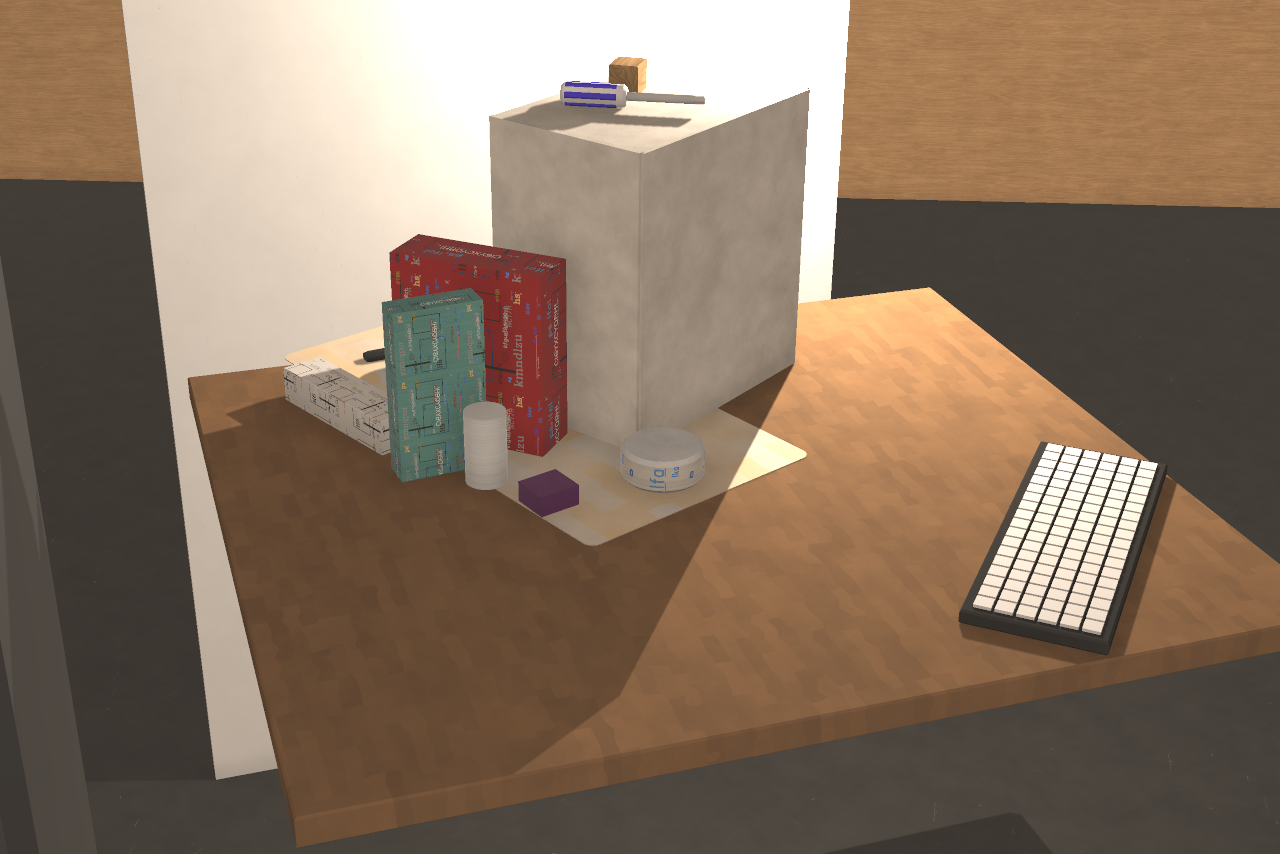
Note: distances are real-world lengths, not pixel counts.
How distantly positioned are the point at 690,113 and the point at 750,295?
220mm

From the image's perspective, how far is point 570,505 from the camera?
1.718 metres

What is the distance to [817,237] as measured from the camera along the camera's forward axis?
99.65 inches

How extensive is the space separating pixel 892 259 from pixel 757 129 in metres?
2.776

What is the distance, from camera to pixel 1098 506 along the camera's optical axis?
1.700 m

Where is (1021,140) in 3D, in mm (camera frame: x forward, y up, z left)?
(4882, 797, -1062)

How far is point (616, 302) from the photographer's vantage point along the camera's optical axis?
1.766 m

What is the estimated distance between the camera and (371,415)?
5.941 ft

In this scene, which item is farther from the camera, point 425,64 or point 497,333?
point 425,64

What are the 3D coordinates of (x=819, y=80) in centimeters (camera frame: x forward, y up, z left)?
(242.4, 47.9, -24.8)

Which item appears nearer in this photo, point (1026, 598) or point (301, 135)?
point (1026, 598)

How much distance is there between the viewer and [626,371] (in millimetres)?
1791

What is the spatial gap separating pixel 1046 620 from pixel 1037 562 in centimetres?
10.3

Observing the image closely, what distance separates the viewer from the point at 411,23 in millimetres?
2210

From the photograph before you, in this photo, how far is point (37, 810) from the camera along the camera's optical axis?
127.1cm

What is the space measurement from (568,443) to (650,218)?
26.8cm

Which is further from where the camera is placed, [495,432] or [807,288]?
[807,288]

